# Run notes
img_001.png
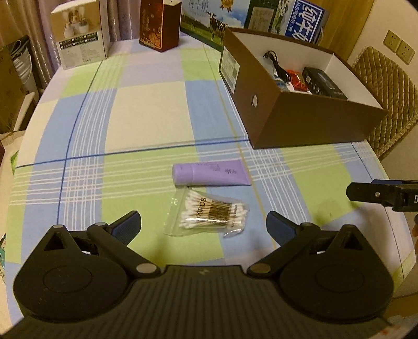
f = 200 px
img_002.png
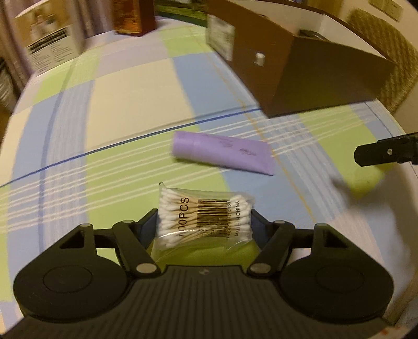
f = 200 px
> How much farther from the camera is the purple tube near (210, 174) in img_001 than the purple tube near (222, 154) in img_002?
6.7 centimetres
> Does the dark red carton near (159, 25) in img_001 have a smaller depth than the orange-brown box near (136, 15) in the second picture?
no
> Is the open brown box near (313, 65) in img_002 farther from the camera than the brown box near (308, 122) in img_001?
no
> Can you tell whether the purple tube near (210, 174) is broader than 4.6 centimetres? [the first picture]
no
